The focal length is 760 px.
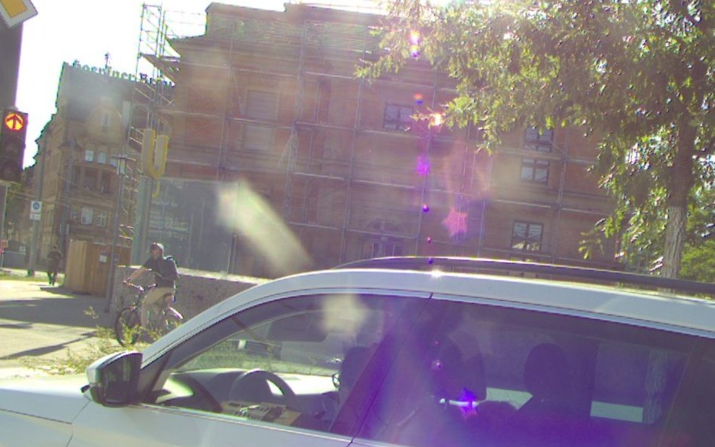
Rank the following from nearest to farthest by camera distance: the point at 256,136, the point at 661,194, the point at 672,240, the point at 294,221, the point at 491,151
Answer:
the point at 661,194 < the point at 672,240 < the point at 491,151 < the point at 294,221 < the point at 256,136

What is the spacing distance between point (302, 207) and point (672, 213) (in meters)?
29.8

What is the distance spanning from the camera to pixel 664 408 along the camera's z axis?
1657mm

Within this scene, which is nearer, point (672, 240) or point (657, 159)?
point (657, 159)

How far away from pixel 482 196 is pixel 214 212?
1155cm

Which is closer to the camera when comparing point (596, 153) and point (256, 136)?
point (596, 153)

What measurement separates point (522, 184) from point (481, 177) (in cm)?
181

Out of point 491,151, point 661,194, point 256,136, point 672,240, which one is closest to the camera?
point 661,194

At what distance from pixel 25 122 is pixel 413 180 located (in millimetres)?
24248

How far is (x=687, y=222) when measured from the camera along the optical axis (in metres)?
4.59

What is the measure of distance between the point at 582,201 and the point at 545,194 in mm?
1635

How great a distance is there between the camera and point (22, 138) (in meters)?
9.51

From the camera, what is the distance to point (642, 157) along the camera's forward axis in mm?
5581

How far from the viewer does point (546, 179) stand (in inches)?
1305

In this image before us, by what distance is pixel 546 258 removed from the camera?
31918 mm

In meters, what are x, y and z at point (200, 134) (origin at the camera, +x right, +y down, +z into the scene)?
(-6.79, -3.66, 35.03)

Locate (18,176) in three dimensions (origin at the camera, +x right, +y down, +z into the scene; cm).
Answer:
(-392, -49, 944)

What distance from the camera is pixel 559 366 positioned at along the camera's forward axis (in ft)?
5.82

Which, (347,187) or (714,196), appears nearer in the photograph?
(714,196)

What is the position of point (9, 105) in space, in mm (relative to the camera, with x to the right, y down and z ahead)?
(-4105, -1304, 9748)

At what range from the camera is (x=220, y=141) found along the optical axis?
34797 millimetres

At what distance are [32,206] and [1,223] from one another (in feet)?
112

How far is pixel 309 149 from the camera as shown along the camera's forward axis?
34.4 metres
